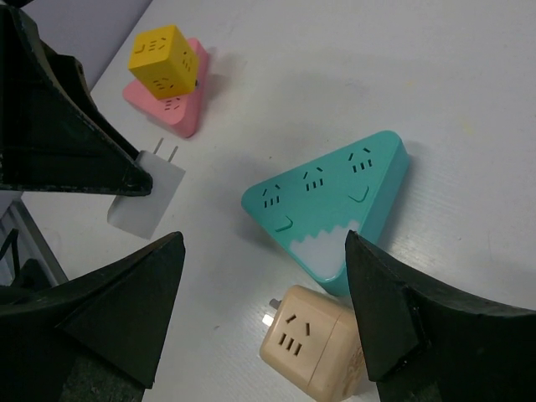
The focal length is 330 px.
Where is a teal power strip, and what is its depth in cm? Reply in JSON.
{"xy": [343, 192], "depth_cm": 25.6}
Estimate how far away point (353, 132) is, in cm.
31.6
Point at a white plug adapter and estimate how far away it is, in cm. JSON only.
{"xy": [311, 343], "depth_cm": 20.7}
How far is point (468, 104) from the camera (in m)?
0.271
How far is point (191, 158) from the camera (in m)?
0.423
